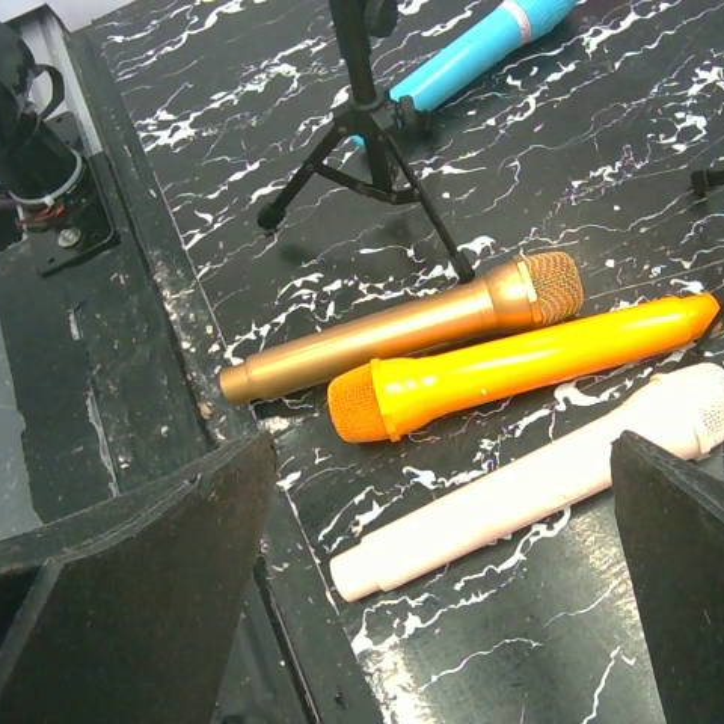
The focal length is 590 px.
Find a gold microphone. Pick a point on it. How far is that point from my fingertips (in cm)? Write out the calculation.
Where the fingertips would meet: pixel (439, 446), depth ≈ 14.9 cm
Gold microphone: pixel (530, 293), depth ≈ 34.8 cm
Ahead = object depth - fingertip depth = 34.8 - 14.9 = 19.9 cm
Right of the fingertips ≈ 5.1 cm
Down from the fingertips ≈ -6.4 cm
Straight-line distance = √(ahead² + right² + down²) = √(19.9² + 5.1² + (-6.4)²) = 21.5 cm
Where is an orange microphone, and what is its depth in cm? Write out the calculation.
Position in the image: (386, 398)
Edges: (330, 412), (700, 333)
Span in the image = √((700 - 330)² + (412 - 333)²) = 378 px
Physical span ≈ 21.9 cm
Distance = focal length × physical span / span in the image = 590 × 21.9 / 378 = 34.2 cm
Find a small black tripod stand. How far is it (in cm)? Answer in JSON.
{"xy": [370, 116], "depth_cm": 35.8}
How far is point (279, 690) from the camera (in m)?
0.314
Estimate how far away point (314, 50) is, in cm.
56.2
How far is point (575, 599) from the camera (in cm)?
30.7
